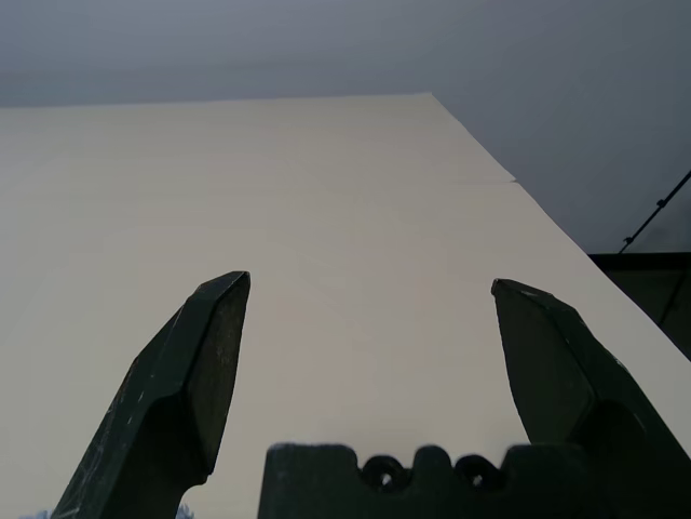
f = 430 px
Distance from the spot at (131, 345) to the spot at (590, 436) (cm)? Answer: Around 27.0 cm.
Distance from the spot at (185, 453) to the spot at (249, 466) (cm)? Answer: Around 13.1 cm.
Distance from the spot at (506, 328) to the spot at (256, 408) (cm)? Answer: Around 15.1 cm.
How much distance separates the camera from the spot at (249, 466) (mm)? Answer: Around 193 mm.
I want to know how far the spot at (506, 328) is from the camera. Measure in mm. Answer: Around 113 mm.
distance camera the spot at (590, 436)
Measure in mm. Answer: Around 80 mm.
